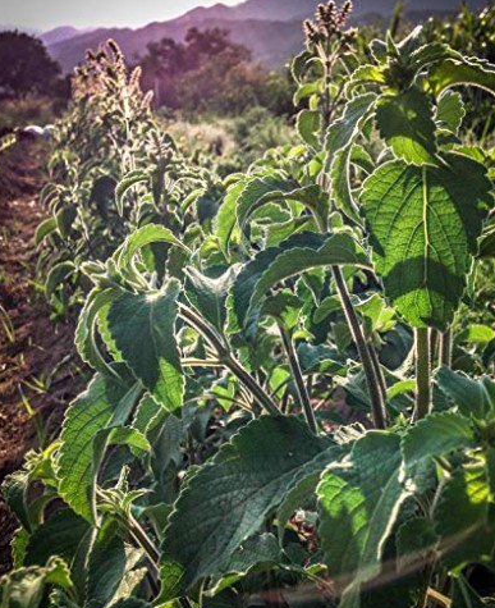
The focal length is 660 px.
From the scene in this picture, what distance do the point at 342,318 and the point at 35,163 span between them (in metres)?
14.6

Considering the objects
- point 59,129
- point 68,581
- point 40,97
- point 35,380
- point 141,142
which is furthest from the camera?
point 40,97

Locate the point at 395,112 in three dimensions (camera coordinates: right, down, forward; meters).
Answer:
(0.20, -0.26, 0.91)

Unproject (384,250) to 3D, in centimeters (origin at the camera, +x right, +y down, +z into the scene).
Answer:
(19, -8, 92)

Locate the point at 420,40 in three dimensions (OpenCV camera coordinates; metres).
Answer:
(0.27, -0.42, 1.05)

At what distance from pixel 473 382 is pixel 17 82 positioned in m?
47.3

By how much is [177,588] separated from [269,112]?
17514 millimetres

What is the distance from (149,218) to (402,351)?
1107mm

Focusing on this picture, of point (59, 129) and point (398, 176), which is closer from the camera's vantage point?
point (398, 176)

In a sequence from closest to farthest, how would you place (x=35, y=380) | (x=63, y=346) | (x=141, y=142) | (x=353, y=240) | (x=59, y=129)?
1. (x=353, y=240)
2. (x=141, y=142)
3. (x=35, y=380)
4. (x=63, y=346)
5. (x=59, y=129)

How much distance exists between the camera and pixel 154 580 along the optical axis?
5.26ft

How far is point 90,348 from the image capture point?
4.05 ft

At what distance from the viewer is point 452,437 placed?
0.80 meters

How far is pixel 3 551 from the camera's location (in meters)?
2.78

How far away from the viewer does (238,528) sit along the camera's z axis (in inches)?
39.2

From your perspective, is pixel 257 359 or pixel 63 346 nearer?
pixel 257 359

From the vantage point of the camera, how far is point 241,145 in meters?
12.9

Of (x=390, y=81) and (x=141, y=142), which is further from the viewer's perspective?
(x=141, y=142)

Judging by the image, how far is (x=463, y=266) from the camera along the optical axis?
0.91 meters

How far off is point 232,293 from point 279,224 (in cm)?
26

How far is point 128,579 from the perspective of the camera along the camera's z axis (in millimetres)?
1340

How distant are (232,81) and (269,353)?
25825 mm

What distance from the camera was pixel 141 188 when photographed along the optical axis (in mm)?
3645
